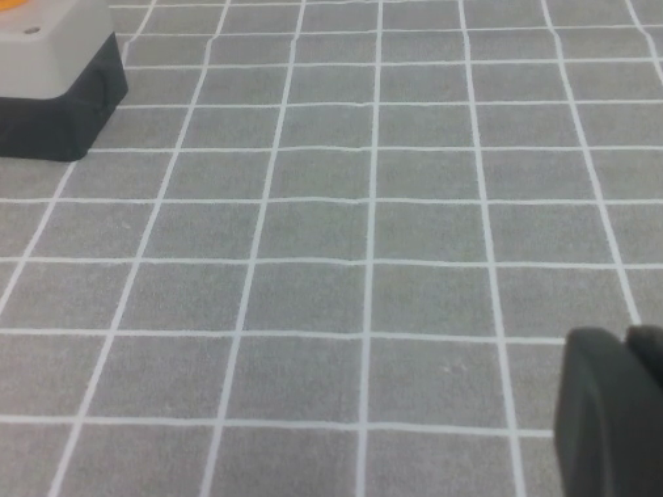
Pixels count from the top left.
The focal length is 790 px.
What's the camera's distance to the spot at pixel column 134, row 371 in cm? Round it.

~29 cm

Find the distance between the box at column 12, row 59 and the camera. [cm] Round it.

~34 cm

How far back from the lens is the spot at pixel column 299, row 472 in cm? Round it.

~25 cm

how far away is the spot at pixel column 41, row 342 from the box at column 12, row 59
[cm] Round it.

~13 cm

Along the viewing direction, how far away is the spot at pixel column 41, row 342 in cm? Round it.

~30 cm

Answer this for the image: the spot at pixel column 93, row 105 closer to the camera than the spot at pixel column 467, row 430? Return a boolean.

False

